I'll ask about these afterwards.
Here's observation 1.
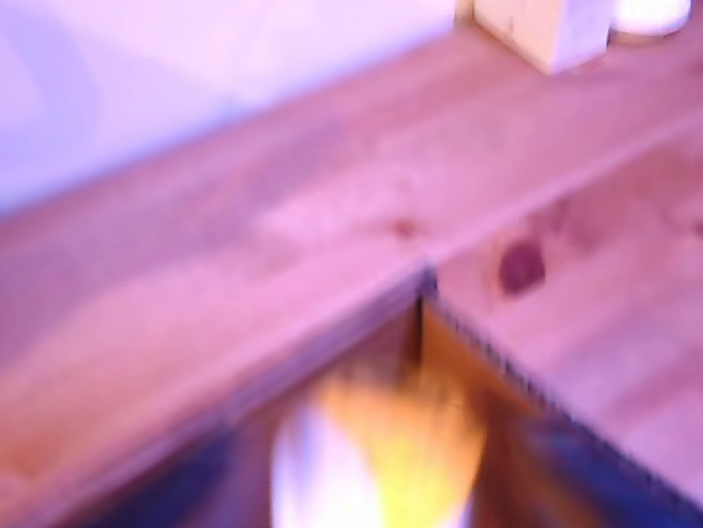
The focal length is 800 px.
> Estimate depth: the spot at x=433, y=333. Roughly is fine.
9 inches.
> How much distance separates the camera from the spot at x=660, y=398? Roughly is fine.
Its depth is about 16 inches.
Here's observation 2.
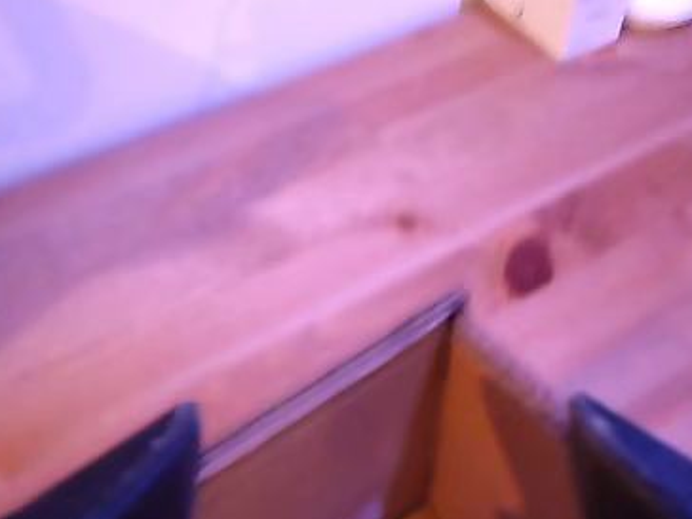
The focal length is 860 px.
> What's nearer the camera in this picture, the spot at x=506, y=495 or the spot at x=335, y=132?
Looks like the spot at x=506, y=495.
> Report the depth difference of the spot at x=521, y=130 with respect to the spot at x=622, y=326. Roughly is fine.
It's 4 inches farther away.
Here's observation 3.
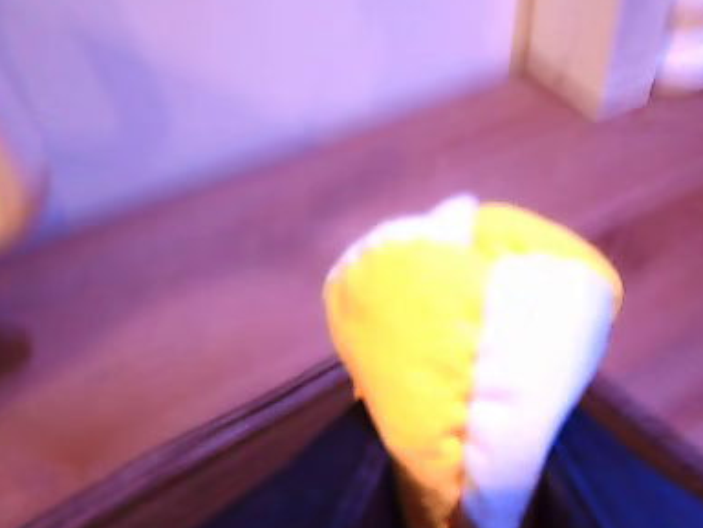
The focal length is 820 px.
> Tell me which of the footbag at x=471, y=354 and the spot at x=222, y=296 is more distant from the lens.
The spot at x=222, y=296, I'd say.
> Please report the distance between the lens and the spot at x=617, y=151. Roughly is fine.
Estimated at 21 inches.
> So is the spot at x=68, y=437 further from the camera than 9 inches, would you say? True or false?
True.
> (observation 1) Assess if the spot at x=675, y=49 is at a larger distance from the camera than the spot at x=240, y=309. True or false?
True.
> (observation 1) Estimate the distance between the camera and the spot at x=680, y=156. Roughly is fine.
Somewhere near 20 inches.
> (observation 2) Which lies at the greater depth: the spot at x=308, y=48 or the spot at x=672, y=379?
Farther: the spot at x=308, y=48
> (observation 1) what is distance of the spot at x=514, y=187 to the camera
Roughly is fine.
Looks like 20 inches.
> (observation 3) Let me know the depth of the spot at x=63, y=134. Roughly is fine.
It's about 20 inches away.
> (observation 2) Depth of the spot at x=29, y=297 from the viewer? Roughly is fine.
I'd say 18 inches.
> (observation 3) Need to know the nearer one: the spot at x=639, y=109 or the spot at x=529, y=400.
The nearer one is the spot at x=529, y=400.
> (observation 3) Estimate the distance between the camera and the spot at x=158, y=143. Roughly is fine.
It's roughly 21 inches from the lens.
